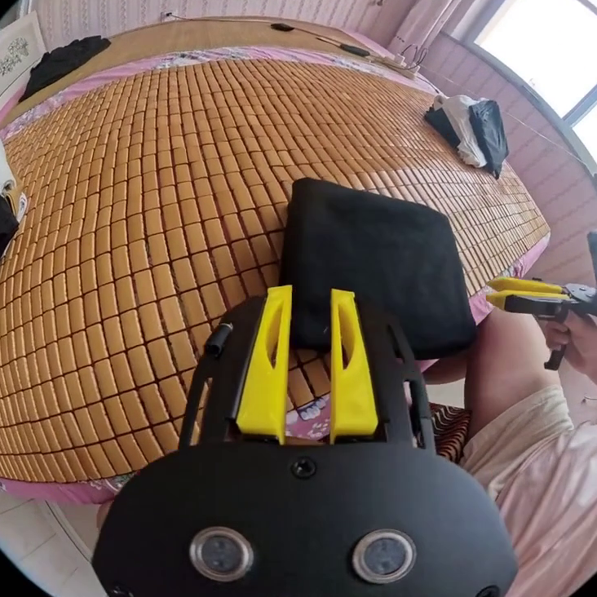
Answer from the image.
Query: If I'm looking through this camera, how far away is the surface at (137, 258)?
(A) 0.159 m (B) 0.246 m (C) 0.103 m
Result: (B)
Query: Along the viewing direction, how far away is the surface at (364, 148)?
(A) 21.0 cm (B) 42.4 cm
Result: (B)
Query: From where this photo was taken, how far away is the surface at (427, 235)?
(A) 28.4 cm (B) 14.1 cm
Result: (A)
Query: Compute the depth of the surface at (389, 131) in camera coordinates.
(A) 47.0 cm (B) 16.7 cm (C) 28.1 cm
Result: (A)
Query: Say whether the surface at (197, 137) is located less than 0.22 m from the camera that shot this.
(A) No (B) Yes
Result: (A)
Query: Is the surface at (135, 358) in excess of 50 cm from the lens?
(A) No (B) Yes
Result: (A)
